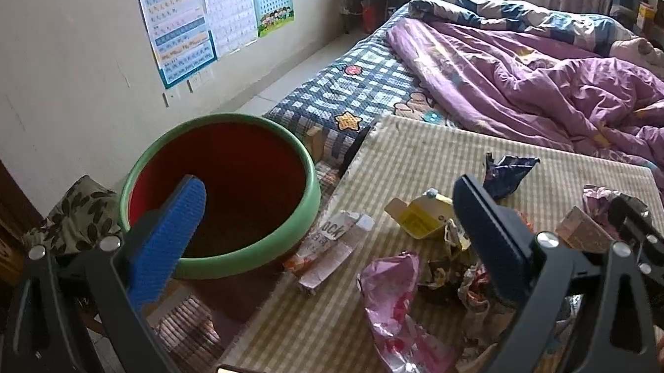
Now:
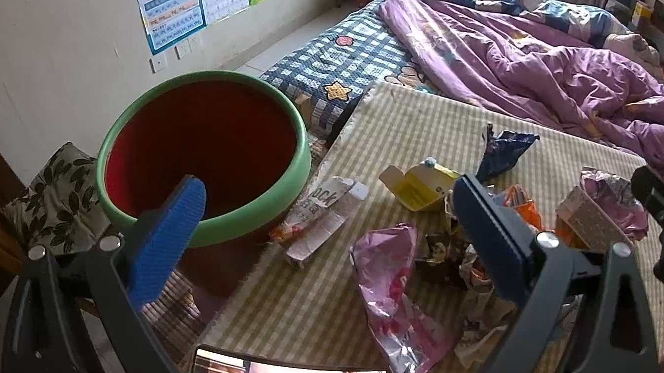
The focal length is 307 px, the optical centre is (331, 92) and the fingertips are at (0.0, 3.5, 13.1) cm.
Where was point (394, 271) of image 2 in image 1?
[398, 295]
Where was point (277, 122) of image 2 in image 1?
[287, 160]
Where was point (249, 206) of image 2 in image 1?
[263, 240]
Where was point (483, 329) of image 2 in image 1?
[482, 344]
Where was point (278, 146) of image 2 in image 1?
[290, 182]
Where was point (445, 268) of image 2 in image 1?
[445, 291]
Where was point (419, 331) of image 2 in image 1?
[423, 349]
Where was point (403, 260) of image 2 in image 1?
[406, 285]
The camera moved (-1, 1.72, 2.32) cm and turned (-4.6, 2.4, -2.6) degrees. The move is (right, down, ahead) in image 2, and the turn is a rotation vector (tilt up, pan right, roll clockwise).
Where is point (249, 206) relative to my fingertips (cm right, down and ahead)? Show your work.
Same point in image 1: (263, 240)
Lens distortion: too large to triangulate
Estimated depth ≈ 22.5 cm
Right of the camera ≈ -6.5 cm
Down from the camera ≈ 9.1 cm
From the fingertips = (right, down, depth) − fingertips = (-6.5, 9.1, 22.5) − (0.0, 3.5, 13.1) = (-6.5, 5.6, 9.4) cm
Is that point where the fingertips would close? no
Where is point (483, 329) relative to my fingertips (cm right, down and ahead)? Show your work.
Same point in image 1: (482, 344)
Lens distortion: large, but it mostly cancels out here
With the camera's turn undone = (482, 344) rotated by (4.6, -2.4, 2.6) degrees = (448, 307)
Parallax in x = 448 − 483 = -35 px
Pixels from centre = 448 − 331 = 117 px
Depth = (focal length × move right − pixels from centre × move ahead) / parallax = (307 × (-1) − 117 × 2.32) / (-35) = (-307 − 271.44) / (-35) = -578.44 / (-35) = 16.5 cm
Right of the camera ≈ 12.1 cm
Down from the camera ≈ 18.9 cm
From the fingertips = (right, down, depth) − fingertips = (12.1, 18.9, 16.5) − (0.0, 3.5, 13.1) = (12.1, 15.4, 3.4) cm
Is that point where the fingertips would close? no
